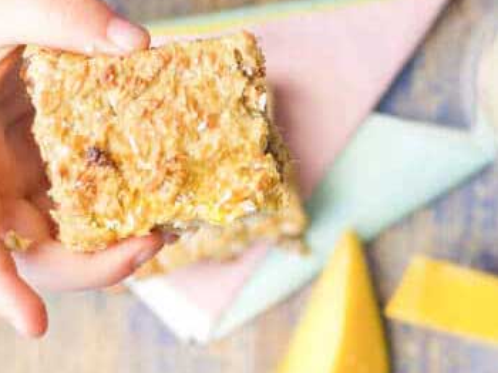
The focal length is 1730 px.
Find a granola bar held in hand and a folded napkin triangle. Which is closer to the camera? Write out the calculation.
Granola bar held in hand: at (164, 145), depth ≈ 41.8 cm
Folded napkin triangle: at (308, 111), depth ≈ 54.8 cm
Compare the depths: 41.8 < 54.8
Closer to the camera: granola bar held in hand
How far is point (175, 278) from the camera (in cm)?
54.2
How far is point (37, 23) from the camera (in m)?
0.428
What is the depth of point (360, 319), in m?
0.537
